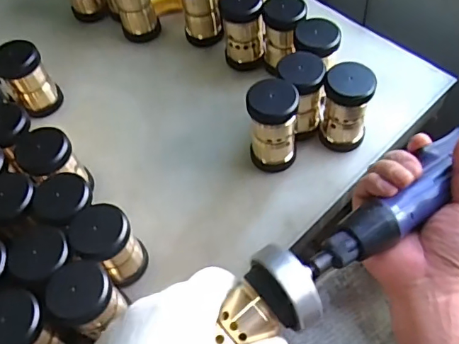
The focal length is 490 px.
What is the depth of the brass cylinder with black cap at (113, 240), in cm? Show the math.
Edges: (76, 215), (146, 268)
True size ≈ 7.3 cm
Size in pixels = √((146 − 76)² + (268 − 215)²) = 88 px
Depth = focal length × true size ÷ size in pixels = 490 × 7.3 ÷ 88 = 40.6 cm
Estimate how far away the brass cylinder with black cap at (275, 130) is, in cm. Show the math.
Edges: (272, 77), (272, 172)
True size ≈ 8.9 cm
Size in pixels = 172 − 77 = 95 px
Depth = focal length × true size ÷ size in pixels = 490 × 8.9 ÷ 95 = 45.9 cm
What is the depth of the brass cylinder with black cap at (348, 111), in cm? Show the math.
Edges: (355, 62), (333, 150)
True size ≈ 8.8 cm
Size in pixels = √((355 − 333)² + (150 − 62)²) = 91 px
Depth = focal length × true size ÷ size in pixels = 490 × 8.8 ÷ 91 = 47.4 cm
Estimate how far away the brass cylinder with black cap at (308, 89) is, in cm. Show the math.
Edges: (288, 54), (312, 133)
True size ≈ 8.1 cm
Size in pixels = √((312 − 288)² + (133 − 54)²) = 83 px
Depth = focal length × true size ÷ size in pixels = 490 × 8.1 ÷ 83 = 47.8 cm
